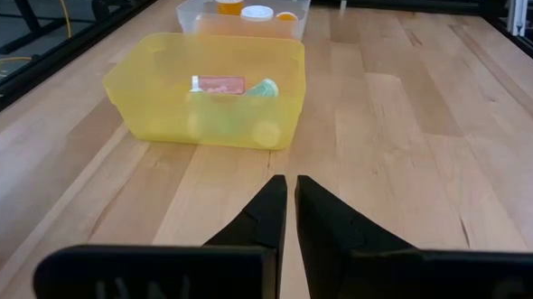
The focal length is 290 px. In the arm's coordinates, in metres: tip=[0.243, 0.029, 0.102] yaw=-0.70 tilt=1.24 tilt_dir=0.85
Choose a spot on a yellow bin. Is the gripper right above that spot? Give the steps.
Yellow bin: pixel (169, 114)
Spot straight below the gripper: below the picture
Gap right in the picture ≈ -0.096 m
Gap up in the picture ≈ 0.158 m
Picture right, in the arm's axes = (cos(yaw), sin(yaw)) = (cos(-0.70), sin(-0.70)) = (0.765, -0.644)
Picture up, in the arm's axes = (-sin(yaw), cos(yaw)) = (0.644, 0.765)
Move = gap right × picture right + gap up × picture up = -0.096 × (0.765, -0.644) + 0.158 × (0.644, 0.765) = (0.028, 0.183) m
New position = tip + move = (0.243, 0.029) + (0.028, 0.183) = (0.271, 0.212) m
Distance to move = √(0.028² + 0.183²) = 0.185 m
Lined up (within 0.02 m)? 0.185 ≥ 0.02, so no
